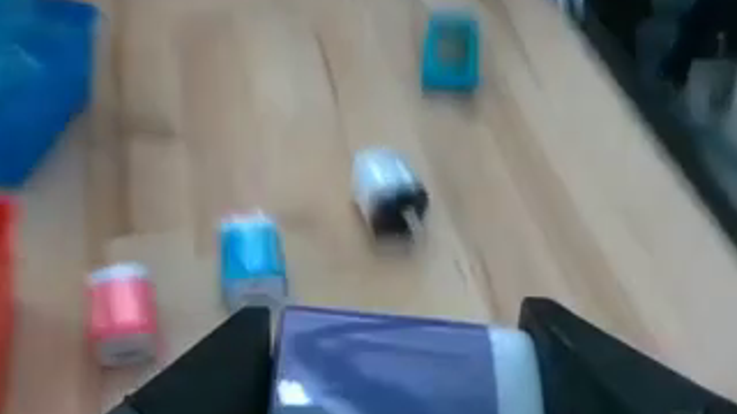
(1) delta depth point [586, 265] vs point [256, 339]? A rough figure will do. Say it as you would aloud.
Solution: Twelve inches.
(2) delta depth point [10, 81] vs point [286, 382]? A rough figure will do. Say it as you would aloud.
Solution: Eleven inches.
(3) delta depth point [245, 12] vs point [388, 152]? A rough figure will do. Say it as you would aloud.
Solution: Three inches.
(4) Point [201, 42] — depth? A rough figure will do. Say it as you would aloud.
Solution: Nineteen inches.
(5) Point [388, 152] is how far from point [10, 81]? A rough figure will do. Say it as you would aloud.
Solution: Eight inches.
